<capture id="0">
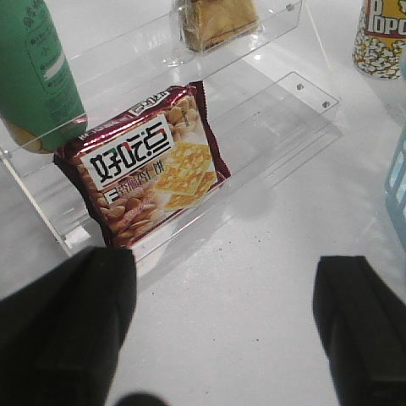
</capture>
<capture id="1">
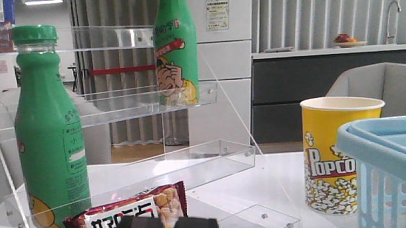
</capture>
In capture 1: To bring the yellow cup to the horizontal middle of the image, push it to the left.
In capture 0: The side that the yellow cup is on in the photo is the right.
